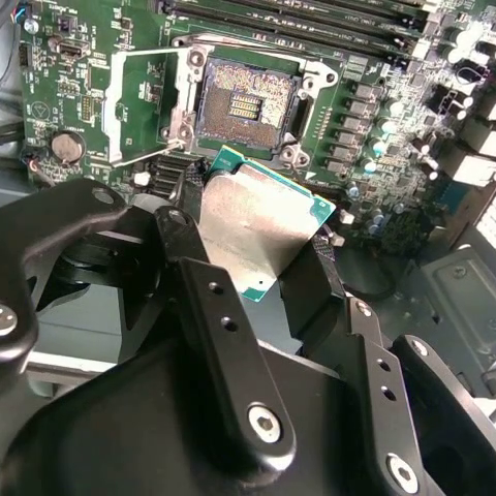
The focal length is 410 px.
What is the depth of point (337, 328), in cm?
11.3
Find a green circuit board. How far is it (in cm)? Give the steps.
Pixel: (84, 92)
Edge pixels: (25, 120), (457, 120)
Size in pixels = 457 - 25 = 432 px
Physical size ≈ 28.6 cm
Depth = focal length * physical size / size in pixels = 410 * 28.6 / 432 = 27.1 cm
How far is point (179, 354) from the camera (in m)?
0.077
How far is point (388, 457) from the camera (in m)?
0.069
